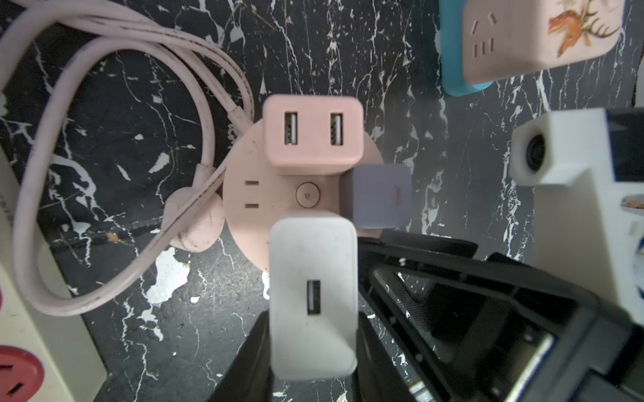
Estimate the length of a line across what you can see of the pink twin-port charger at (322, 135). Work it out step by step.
Actual span ≈ 4.1 cm
Endpoints: (263, 133), (363, 137)
Span in pixels = √((363 - 263)² + (137 - 133)²) = 100 px
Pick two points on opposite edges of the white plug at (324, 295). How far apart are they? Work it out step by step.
Actual span ≈ 3.1 cm
Endpoints: (270, 295), (357, 295)
Span in pixels = 357 - 270 = 87 px
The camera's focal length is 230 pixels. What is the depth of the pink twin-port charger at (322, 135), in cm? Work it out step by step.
Distance = focal length × actual span / span in pixels = 230 × 4.1 / 100 = 9.4 cm
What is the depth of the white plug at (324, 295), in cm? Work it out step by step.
Distance = focal length × actual span / span in pixels = 230 × 3.1 / 87 = 8.2 cm
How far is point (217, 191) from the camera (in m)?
0.15
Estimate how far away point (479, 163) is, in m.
0.24
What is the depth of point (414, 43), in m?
0.18
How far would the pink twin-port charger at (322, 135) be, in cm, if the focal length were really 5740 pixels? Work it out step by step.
Distance = focal length × actual span / span in pixels = 5740 × 4.1 / 100 = 235.3 cm
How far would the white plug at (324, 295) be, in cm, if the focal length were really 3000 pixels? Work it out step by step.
Distance = focal length × actual span / span in pixels = 3000 × 3.1 / 87 = 106.9 cm
